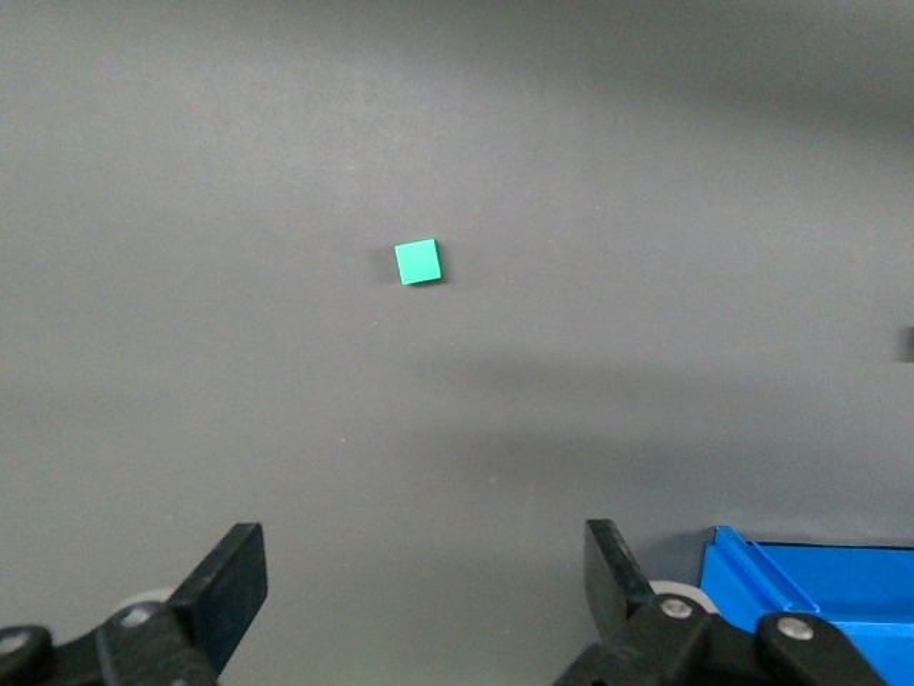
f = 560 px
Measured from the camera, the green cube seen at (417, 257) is 51 cm away.
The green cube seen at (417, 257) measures 4 cm across.
